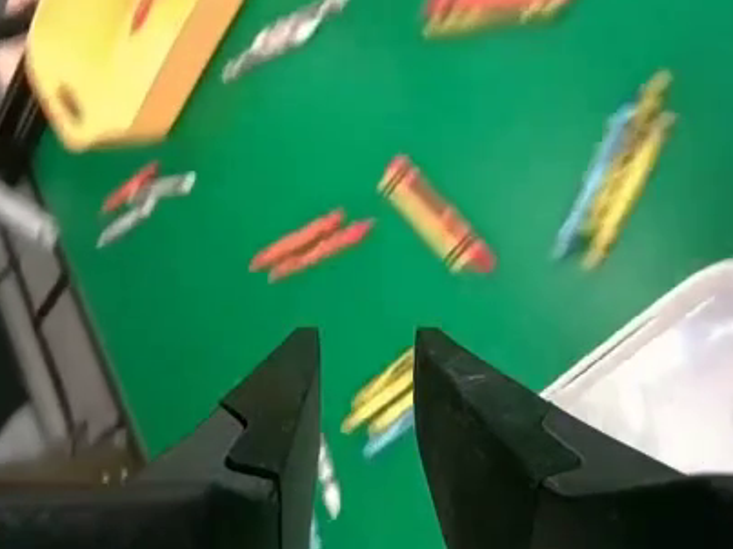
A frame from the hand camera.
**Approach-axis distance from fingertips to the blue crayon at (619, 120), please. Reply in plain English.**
Approx. 19.6 centimeters.

